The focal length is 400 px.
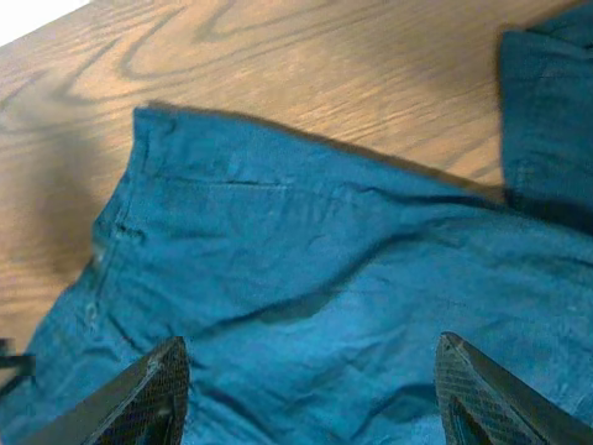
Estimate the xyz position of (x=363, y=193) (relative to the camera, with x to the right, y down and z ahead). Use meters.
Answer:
(0.062, -0.027, 0.366)

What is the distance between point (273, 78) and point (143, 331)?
29.3cm

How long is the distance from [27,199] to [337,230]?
384 mm

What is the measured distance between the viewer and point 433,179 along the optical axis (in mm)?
349

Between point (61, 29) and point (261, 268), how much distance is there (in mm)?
396

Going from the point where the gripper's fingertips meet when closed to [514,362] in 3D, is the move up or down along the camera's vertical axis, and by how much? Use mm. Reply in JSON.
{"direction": "down", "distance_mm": 78}

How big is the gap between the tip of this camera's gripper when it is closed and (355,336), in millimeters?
275

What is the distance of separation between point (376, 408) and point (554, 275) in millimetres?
181

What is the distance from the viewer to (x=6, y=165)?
1.660 ft

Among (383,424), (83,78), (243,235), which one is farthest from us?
(83,78)

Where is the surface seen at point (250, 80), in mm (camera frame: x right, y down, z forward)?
(-48, -146, 415)

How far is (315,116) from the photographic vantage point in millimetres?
391

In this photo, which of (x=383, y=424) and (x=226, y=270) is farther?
(x=226, y=270)

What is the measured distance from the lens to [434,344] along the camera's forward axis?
33.7 cm

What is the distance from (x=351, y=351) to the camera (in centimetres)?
35.5

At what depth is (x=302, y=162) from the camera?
389 millimetres

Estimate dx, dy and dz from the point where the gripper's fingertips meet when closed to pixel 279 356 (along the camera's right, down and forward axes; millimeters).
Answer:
(-18, 89, 276)

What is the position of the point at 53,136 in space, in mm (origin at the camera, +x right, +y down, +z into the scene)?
(-292, -103, 487)

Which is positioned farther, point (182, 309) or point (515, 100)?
point (182, 309)

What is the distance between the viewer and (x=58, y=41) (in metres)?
0.496

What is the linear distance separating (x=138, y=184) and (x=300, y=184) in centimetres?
18.2

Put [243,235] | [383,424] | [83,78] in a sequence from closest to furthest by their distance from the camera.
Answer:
[383,424] < [243,235] < [83,78]

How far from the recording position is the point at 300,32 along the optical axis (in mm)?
402

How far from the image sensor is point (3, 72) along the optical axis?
0.520 meters

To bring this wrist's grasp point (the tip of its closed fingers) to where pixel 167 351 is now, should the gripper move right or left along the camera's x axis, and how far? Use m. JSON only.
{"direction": "left", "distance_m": 0.030}

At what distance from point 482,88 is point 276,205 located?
0.215m
